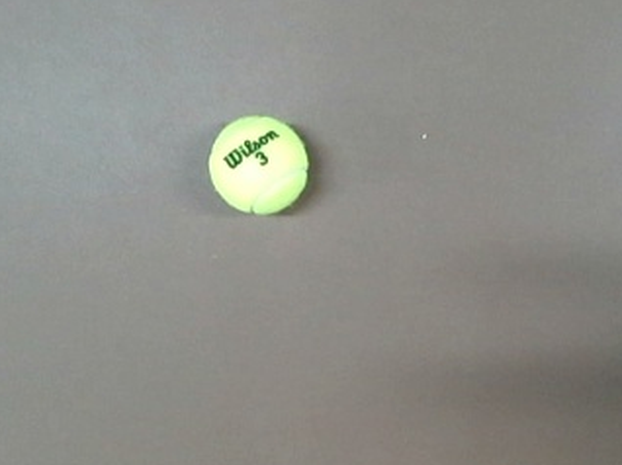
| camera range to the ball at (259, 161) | 51 centimeters. |
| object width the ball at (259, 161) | 7 centimeters. |
